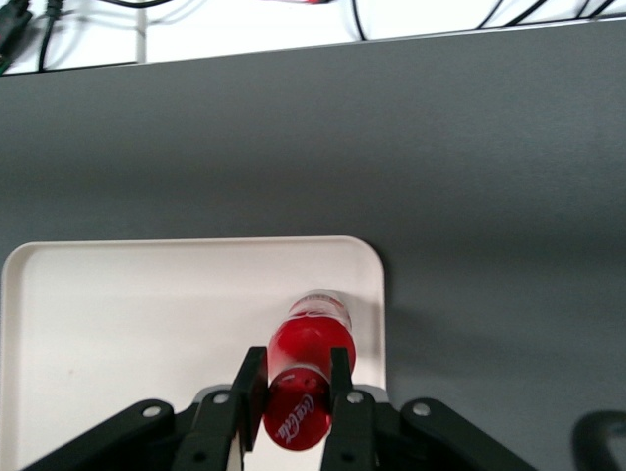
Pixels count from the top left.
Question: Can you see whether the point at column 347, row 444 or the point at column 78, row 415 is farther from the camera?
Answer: the point at column 78, row 415

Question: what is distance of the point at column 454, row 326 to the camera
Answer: 319 millimetres

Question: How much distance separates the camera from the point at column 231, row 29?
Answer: 373 millimetres

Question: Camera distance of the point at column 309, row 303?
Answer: 269 millimetres

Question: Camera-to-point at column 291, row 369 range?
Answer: 159 millimetres

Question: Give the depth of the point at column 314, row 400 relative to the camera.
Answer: 148 millimetres

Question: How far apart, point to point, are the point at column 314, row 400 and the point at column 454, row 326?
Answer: 209 millimetres

